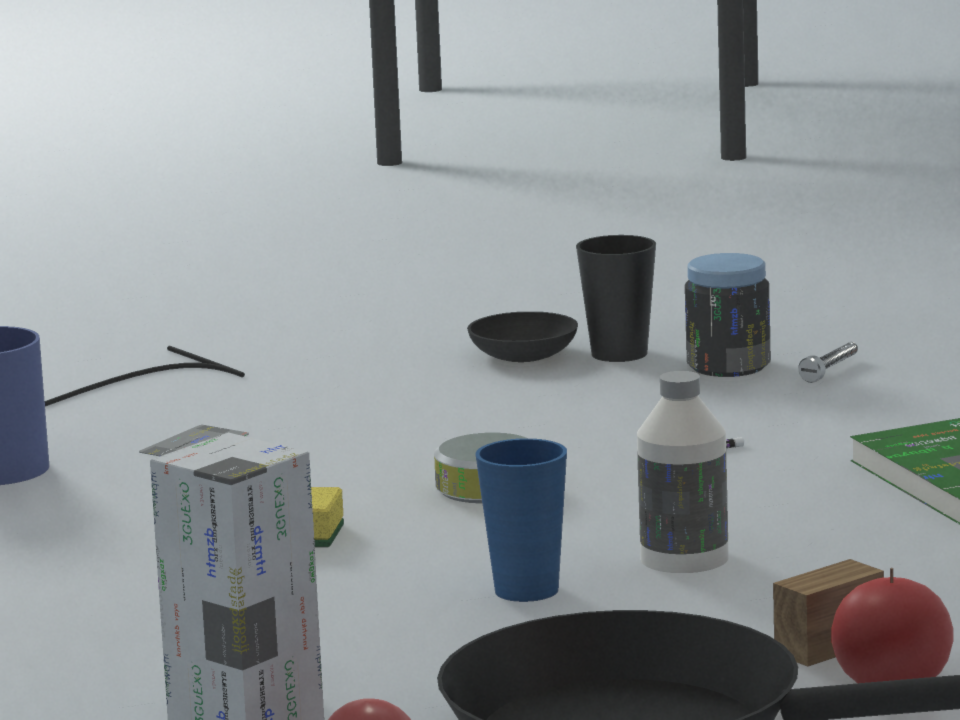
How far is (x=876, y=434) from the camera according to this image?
9.956 ft

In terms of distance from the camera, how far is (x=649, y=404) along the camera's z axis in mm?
3214

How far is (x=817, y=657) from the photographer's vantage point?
8.541 ft

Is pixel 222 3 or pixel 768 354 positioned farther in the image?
pixel 222 3

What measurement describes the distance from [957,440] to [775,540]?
0.760ft

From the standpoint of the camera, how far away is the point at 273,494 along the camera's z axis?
2399 millimetres

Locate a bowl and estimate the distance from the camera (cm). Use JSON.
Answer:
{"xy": [523, 335], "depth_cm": 340.6}

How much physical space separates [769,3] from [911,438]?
1979 millimetres

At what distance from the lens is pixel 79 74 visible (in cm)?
466.5

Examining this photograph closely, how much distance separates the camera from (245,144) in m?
4.248

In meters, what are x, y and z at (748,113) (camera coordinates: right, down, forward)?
(0.309, -0.284, 4.295)

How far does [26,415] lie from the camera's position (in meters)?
3.068

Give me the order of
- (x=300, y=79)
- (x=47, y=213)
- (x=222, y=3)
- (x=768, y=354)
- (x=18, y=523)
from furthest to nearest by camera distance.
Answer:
1. (x=222, y=3)
2. (x=300, y=79)
3. (x=47, y=213)
4. (x=768, y=354)
5. (x=18, y=523)

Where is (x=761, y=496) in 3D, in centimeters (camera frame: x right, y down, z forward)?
(22.3, 10.8, 296.2)

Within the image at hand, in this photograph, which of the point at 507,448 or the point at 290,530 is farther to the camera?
the point at 507,448

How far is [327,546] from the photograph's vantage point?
2.885 metres

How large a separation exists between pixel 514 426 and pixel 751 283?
259 mm

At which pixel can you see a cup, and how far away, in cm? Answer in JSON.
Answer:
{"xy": [617, 294], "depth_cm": 331.7}

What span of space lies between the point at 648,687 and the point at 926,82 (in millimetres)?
1978
